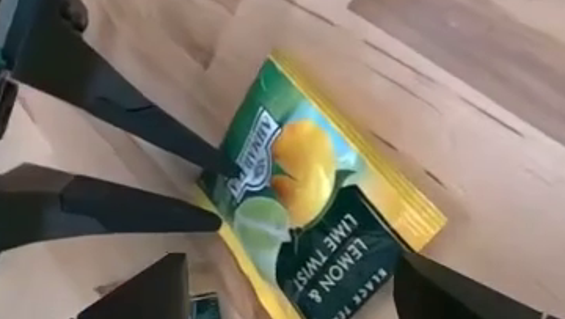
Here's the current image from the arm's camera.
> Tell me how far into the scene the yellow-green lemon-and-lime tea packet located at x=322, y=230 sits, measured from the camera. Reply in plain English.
The depth of the yellow-green lemon-and-lime tea packet located at x=322, y=230 is 15.3 centimeters.
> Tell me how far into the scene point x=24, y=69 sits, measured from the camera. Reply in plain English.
The depth of point x=24, y=69 is 13.3 centimeters.
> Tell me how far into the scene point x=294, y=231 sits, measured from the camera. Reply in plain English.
The depth of point x=294, y=231 is 15.9 centimeters.
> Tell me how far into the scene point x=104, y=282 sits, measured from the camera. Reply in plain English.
The depth of point x=104, y=282 is 22.3 centimeters.
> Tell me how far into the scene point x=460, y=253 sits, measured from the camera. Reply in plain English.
The depth of point x=460, y=253 is 13.0 centimeters.
